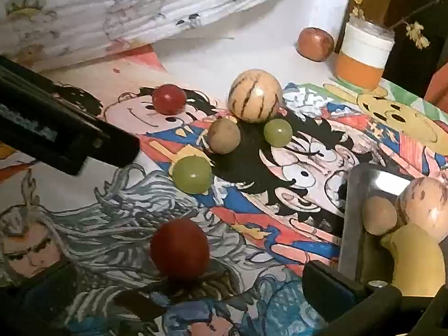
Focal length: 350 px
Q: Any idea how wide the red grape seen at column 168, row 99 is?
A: About 3.1 cm
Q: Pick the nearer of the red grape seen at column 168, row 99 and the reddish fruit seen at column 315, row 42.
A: The red grape
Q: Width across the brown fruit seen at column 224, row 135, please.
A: About 2.9 cm
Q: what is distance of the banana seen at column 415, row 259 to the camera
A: About 16.4 cm
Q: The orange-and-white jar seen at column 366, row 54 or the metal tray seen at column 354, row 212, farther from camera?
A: The orange-and-white jar
